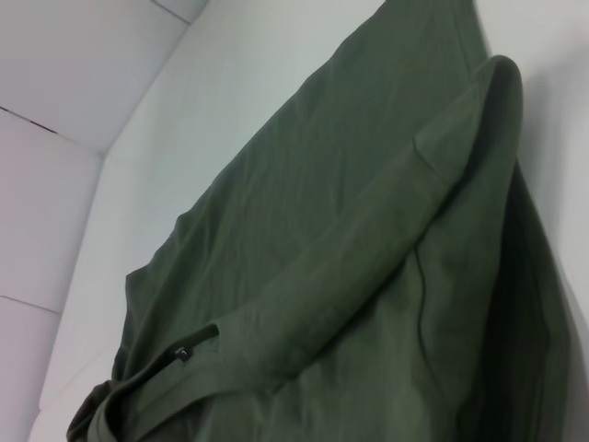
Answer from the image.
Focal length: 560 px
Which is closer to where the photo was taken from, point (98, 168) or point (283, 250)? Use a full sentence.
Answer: Between point (98, 168) and point (283, 250), the one more in the foreground is point (283, 250).
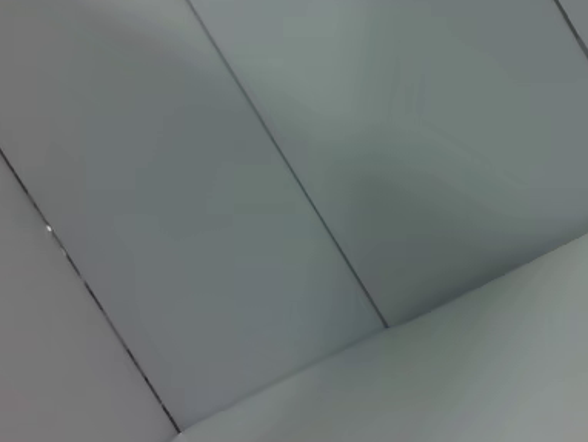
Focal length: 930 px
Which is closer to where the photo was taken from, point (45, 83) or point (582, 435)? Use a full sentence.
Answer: Between point (45, 83) and point (582, 435), the one more in the foreground is point (582, 435).
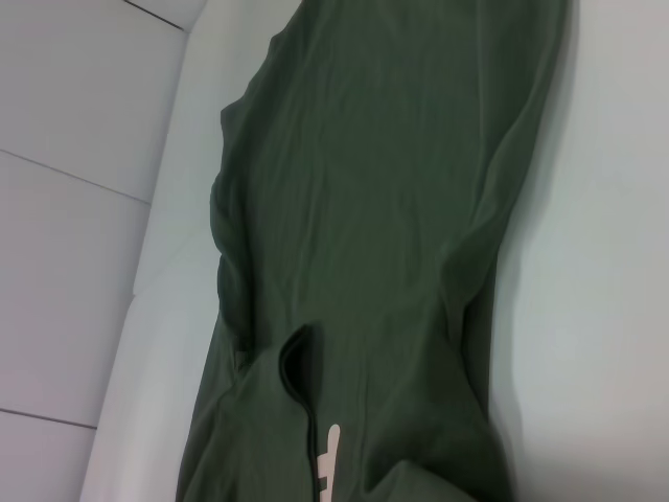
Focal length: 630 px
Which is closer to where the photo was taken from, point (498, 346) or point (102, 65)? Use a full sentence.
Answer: Between point (498, 346) and point (102, 65), the one more in the foreground is point (498, 346).
